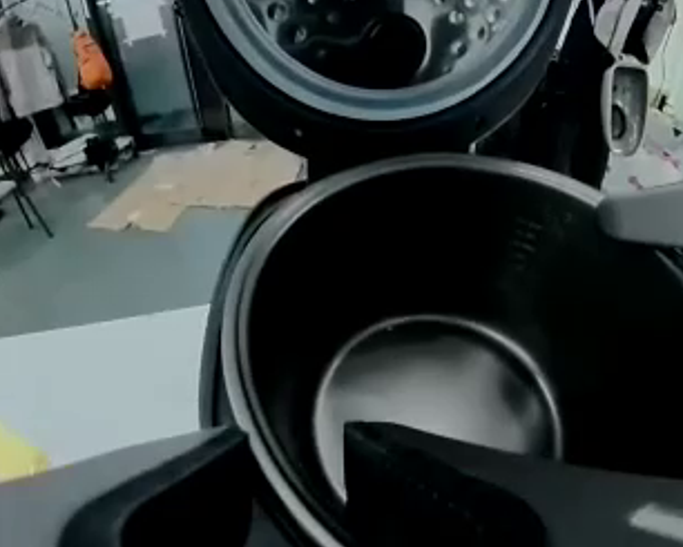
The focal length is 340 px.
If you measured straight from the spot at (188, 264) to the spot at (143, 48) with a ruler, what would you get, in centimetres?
Approximately 193.7 centimetres.

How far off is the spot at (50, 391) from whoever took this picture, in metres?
Approximately 0.299 metres.

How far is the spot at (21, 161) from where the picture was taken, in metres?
Approximately 2.129 metres.

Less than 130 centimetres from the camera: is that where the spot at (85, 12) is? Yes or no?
No.

